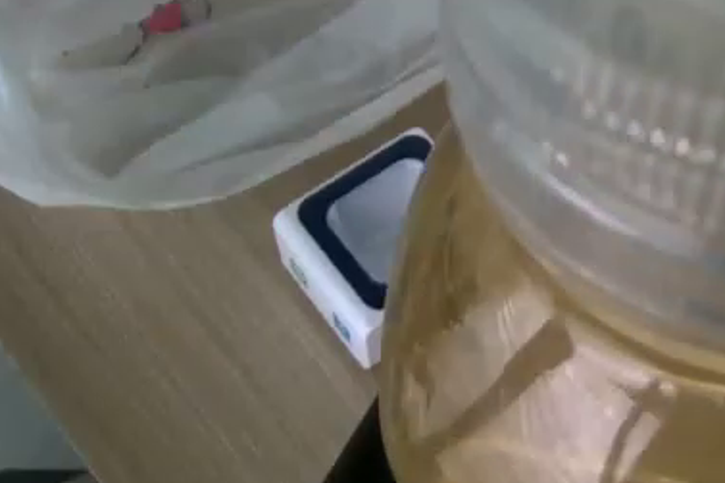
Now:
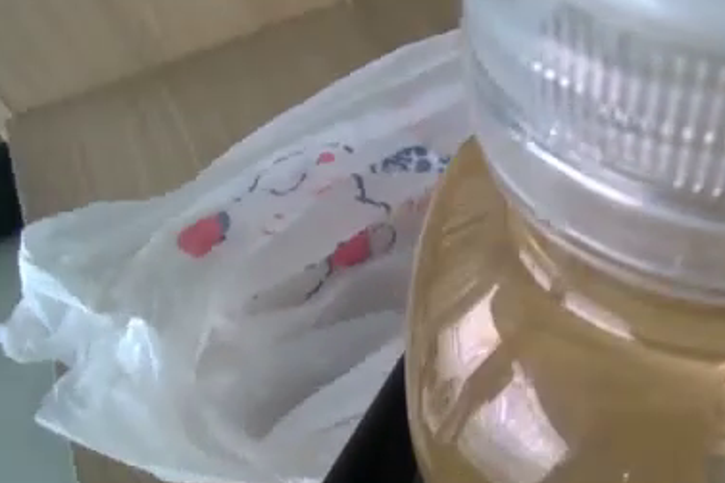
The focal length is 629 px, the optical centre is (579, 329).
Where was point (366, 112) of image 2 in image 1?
out of view
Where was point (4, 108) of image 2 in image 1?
out of view
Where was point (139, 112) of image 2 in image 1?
out of view
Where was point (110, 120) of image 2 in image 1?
out of view
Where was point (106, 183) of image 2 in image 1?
out of view
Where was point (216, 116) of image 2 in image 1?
out of view
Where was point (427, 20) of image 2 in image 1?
out of view
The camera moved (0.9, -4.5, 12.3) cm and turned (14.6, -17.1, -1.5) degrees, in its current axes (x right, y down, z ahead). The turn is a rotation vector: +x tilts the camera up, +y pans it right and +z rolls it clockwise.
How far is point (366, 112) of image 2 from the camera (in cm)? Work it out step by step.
Match in image 1: out of view, so can't triangulate
Depth by eye ≈ 35.2 cm
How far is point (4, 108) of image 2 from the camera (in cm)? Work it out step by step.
Match in image 1: out of view, so can't triangulate
Depth by eye ≈ 55.5 cm
